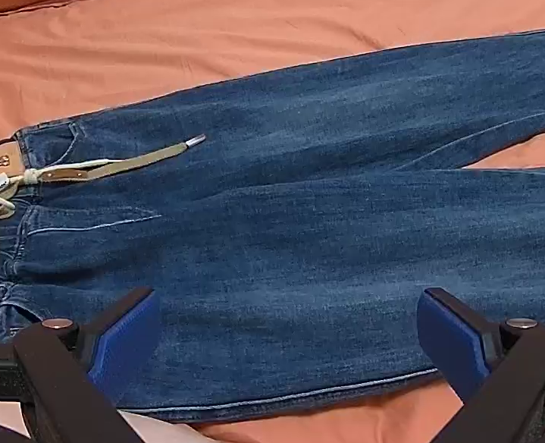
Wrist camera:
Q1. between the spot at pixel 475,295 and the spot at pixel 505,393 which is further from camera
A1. Of the spot at pixel 475,295 and the spot at pixel 505,393, the one with the larger depth is the spot at pixel 475,295.

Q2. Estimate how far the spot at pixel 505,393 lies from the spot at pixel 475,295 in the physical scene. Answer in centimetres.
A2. Between the spot at pixel 475,295 and the spot at pixel 505,393, the distance is 35.4 cm.

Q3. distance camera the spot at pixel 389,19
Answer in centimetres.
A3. From the viewpoint of this photo, the spot at pixel 389,19 is 72.6 cm away.

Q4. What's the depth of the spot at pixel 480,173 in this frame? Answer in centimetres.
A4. The camera's distance to the spot at pixel 480,173 comes out to 49.2 cm.

